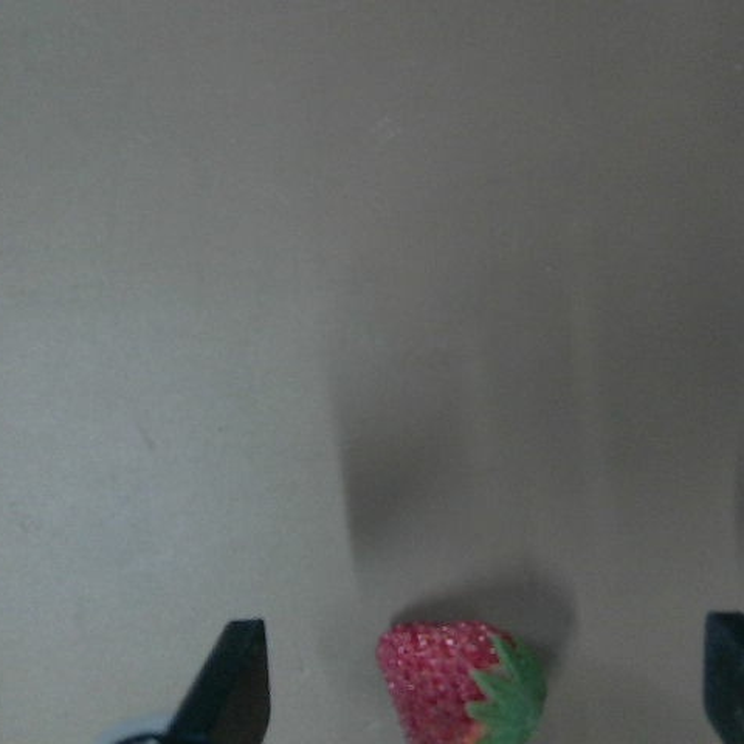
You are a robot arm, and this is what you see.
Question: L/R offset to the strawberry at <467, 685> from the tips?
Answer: left by 3 millimeters

